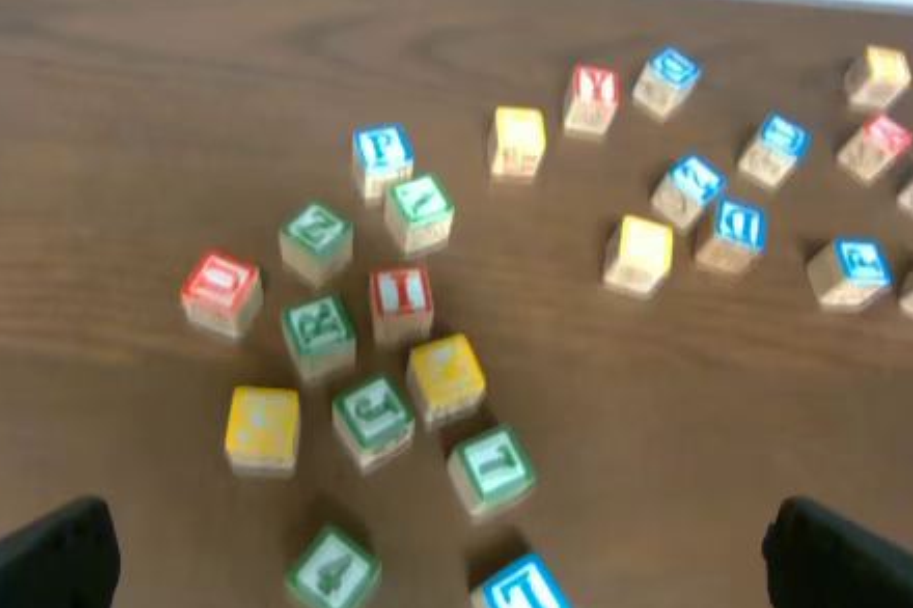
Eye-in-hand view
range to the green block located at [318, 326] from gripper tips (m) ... 0.251
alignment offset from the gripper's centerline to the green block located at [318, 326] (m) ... left 0.059, down 0.090
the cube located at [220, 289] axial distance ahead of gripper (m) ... 0.238
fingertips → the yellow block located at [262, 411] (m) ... 0.234
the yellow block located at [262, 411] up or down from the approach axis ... down
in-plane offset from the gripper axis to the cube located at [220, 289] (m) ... left 0.109, down 0.075
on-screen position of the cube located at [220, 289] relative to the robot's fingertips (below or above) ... above
